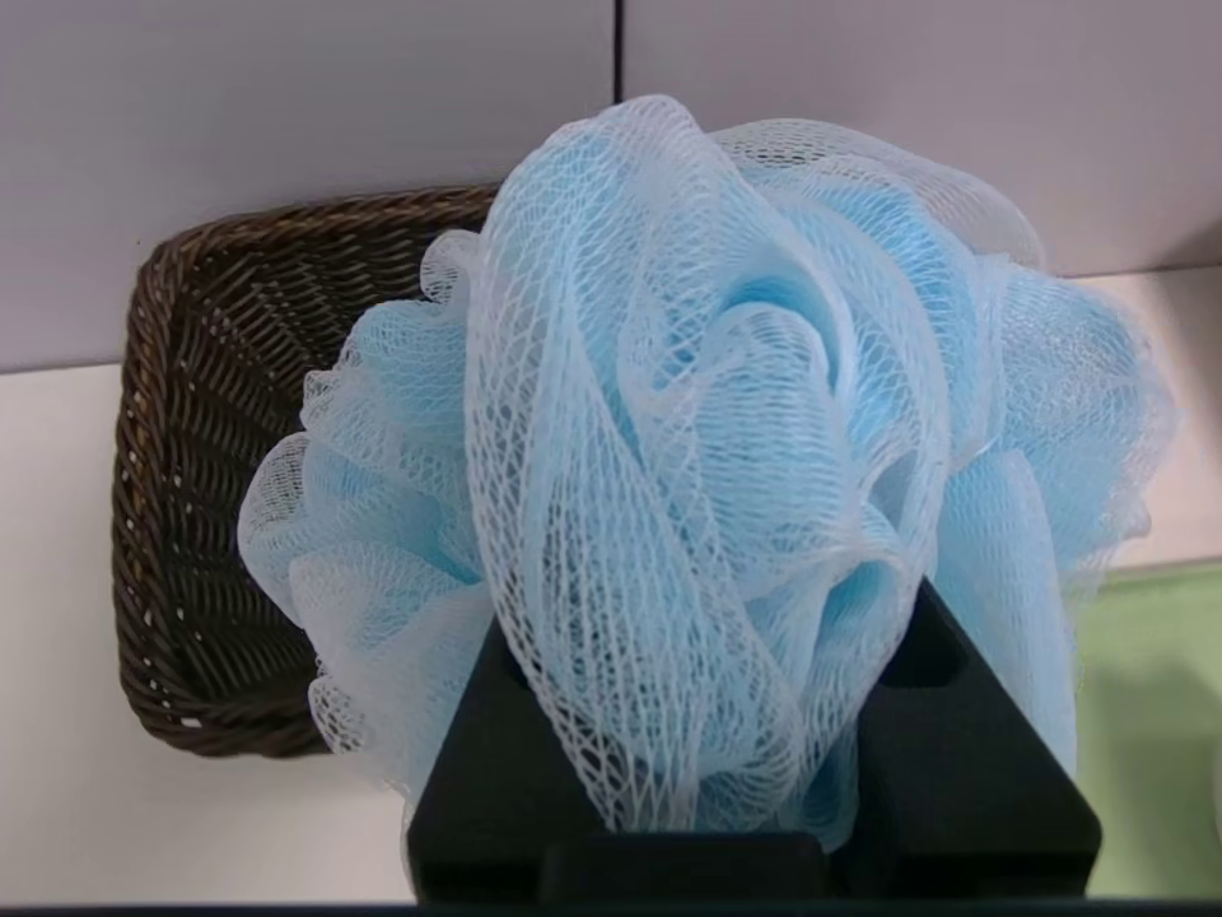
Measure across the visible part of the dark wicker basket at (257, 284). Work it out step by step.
Physical size ≈ 19.9 cm
Edge pixels: (161, 738), (325, 204)
Size in the image = √((325 - 161)² + (738 - 204)²) = 559 px
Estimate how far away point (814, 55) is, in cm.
31.3
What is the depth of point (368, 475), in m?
0.156
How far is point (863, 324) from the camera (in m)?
0.120
